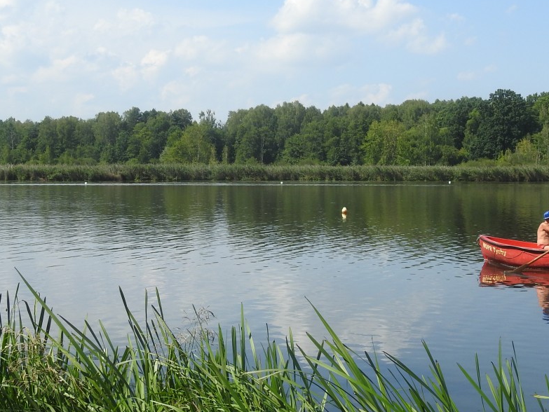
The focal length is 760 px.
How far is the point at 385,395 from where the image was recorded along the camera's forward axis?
425 centimetres

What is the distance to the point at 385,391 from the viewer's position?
4396 millimetres

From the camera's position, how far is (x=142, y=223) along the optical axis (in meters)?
34.2

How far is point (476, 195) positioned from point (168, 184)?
3160cm

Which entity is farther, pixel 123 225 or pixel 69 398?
pixel 123 225

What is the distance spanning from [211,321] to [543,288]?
9237 millimetres

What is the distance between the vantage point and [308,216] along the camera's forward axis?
126 ft

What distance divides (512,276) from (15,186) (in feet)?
183

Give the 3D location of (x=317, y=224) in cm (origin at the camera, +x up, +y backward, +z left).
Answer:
(-83, -3404, -192)

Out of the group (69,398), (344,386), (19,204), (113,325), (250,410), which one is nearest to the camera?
(250,410)

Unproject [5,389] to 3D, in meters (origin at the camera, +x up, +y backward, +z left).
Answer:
(-1.27, -5.31, 1.86)

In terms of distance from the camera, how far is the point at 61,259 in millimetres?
22724

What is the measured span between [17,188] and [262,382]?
2460 inches

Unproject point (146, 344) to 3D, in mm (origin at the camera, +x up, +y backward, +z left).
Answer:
(-1013, -5614, 935)

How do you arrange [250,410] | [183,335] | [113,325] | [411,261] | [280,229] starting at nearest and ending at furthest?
[250,410] → [183,335] → [113,325] → [411,261] → [280,229]

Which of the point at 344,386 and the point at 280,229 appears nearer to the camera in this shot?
the point at 344,386

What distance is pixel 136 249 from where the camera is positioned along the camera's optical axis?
25050 mm

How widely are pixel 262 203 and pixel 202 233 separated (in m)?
17.1

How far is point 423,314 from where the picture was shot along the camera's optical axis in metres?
15.2

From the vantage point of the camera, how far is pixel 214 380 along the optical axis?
5021 mm

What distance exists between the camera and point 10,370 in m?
5.36

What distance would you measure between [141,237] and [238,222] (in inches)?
286

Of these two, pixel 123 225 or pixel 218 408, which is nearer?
pixel 218 408
